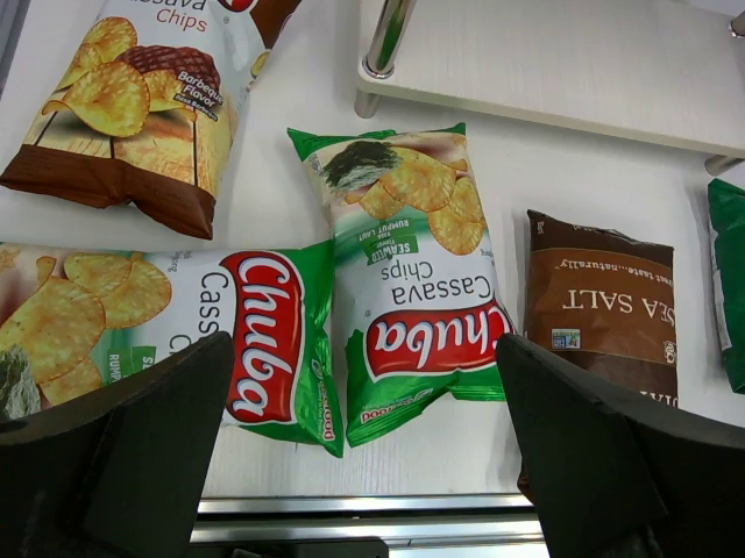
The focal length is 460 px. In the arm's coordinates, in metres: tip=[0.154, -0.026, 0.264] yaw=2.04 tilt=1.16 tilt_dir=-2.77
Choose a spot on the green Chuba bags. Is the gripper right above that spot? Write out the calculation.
Green Chuba bags: pixel (413, 279)
Going straight down, the gripper lands at: (311, 381)
Offset right in the picture ≈ 0.074 m
Offset up in the picture ≈ 0.080 m
Picture right, in the arm's axes = (cos(yaw), sin(yaw)) = (cos(2.04), sin(2.04)) = (-0.452, 0.892)
Picture up, in the arm's axes = (-sin(yaw), cos(yaw)) = (-0.892, -0.452)
Move = offset right × picture right + offset up × picture up = 0.074 × (-0.452, 0.892) + 0.080 × (-0.892, -0.452) = (-0.105, 0.030) m
Target = tip + move = (0.154, -0.026) + (-0.105, 0.030) = (0.049, 0.004) m
Length of the move = √((-0.105)² + 0.030²) = 0.109 m
Lined up (within 0.02 m)? 0.109 ≥ 0.02, so no
